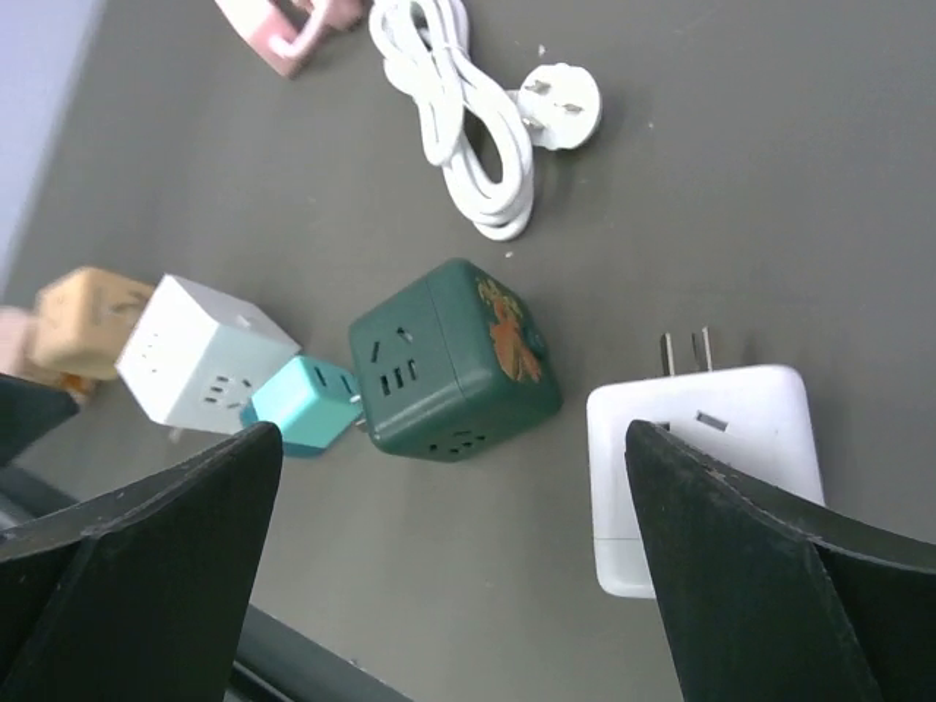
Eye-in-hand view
If detections are sorted by top-left-origin y in descending order, which comes first, the green cube at x=454, y=372 or the plug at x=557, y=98? Answer: the green cube
Along a one-metre shelf, which could you line up more of, end to end: the plug or the green cube at x=454, y=372? Answer: the plug
